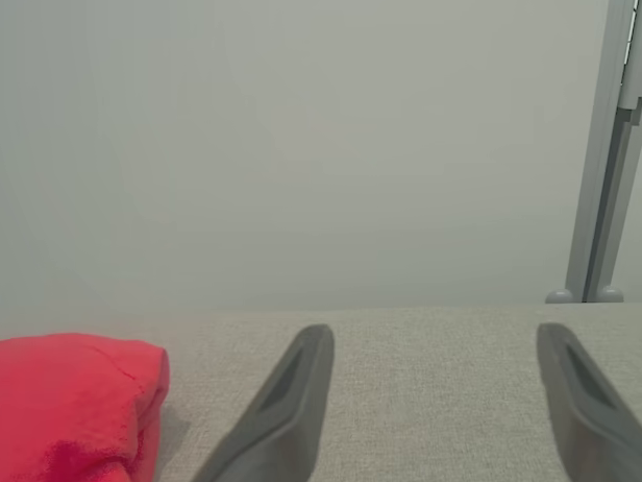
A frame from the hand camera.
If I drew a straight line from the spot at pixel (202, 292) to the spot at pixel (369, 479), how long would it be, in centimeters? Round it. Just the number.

54

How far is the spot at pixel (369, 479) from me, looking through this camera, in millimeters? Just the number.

238

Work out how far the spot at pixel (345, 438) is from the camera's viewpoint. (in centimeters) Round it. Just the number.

27

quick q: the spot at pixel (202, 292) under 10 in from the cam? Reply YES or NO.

NO

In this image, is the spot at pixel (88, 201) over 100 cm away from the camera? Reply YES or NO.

NO

